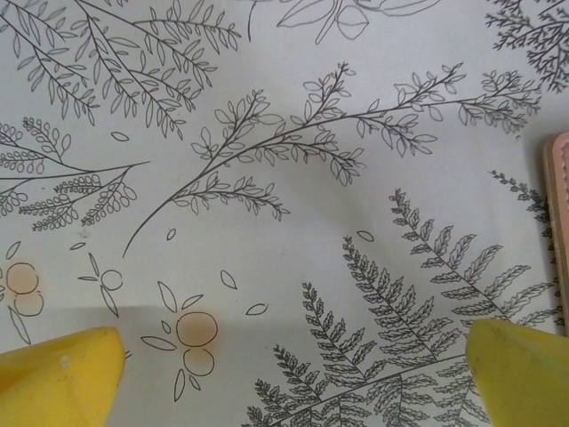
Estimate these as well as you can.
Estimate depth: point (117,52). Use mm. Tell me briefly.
The camera sees point (117,52) at a depth of 105 millimetres.
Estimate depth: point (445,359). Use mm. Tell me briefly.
The camera sees point (445,359) at a depth of 101 millimetres.
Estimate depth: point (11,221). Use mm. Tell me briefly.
The camera sees point (11,221) at a depth of 108 millimetres.
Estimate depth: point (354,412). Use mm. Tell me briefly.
The camera sees point (354,412) at a depth of 103 millimetres.
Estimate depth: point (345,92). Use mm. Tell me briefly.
The camera sees point (345,92) at a depth of 102 millimetres.
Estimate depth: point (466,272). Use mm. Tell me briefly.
The camera sees point (466,272) at a depth of 100 millimetres.
